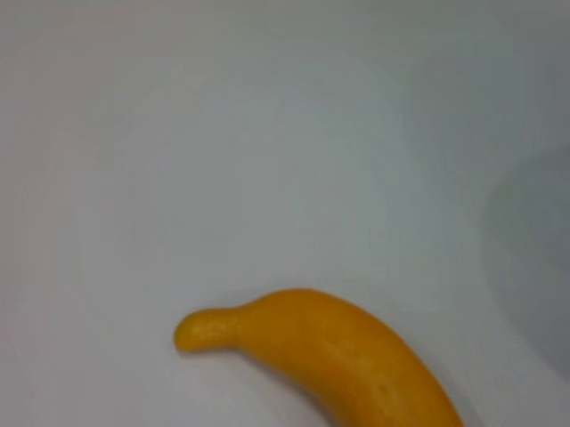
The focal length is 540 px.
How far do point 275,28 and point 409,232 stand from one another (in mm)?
159

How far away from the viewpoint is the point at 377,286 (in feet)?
0.803

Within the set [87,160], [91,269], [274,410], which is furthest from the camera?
[87,160]

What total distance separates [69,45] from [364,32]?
178 mm

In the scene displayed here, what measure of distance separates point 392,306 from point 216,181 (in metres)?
0.105

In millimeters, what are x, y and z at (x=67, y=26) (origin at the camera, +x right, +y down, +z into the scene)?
(-130, -117, 336)

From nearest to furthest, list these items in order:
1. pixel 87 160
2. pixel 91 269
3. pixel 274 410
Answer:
pixel 274 410
pixel 91 269
pixel 87 160

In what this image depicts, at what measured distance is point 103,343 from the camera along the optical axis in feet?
0.755

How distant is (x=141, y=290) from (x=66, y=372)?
1.74 inches

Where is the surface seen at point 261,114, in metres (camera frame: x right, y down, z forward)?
(-0.010, -0.056, 0.296)

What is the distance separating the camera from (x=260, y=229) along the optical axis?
257 millimetres

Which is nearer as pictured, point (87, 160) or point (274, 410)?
point (274, 410)

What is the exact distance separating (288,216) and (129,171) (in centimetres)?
8.4

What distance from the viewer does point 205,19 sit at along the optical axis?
340mm

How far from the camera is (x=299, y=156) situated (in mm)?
281

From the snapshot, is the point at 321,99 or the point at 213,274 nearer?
the point at 213,274

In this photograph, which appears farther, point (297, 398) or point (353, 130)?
point (353, 130)

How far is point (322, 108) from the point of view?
299 mm

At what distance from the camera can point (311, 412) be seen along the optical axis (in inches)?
8.53

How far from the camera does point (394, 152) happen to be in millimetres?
285

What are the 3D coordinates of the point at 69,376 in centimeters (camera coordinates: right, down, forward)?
(-8.6, 6.6, 22.3)

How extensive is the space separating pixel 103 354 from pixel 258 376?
0.214ft

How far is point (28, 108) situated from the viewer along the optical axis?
0.981 ft
